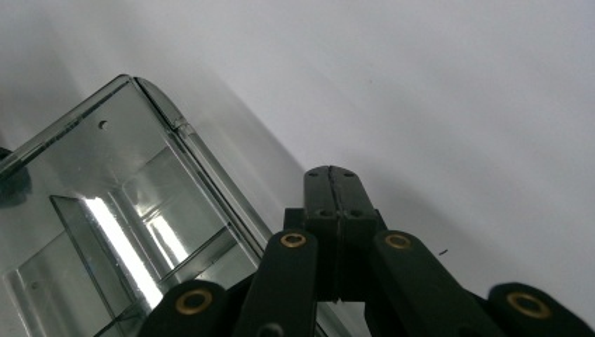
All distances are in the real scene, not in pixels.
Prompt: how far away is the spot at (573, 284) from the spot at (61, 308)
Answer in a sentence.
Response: The distance of the spot at (61, 308) from the spot at (573, 284) is about 21cm.

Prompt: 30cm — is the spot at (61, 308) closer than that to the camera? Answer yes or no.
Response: Yes

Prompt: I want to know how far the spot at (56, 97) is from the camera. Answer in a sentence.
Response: Seen from the camera, the spot at (56, 97) lies at a depth of 18cm.

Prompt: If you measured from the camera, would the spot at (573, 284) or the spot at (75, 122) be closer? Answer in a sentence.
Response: The spot at (573, 284) and the spot at (75, 122) differ in depth, and the closer of them is the spot at (573, 284).

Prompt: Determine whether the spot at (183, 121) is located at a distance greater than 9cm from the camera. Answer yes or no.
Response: Yes

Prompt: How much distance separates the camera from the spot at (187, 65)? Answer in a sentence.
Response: The photo places the spot at (187, 65) at a depth of 17cm.

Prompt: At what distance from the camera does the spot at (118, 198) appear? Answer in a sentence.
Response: From the viewpoint of this photo, the spot at (118, 198) is 15cm away.

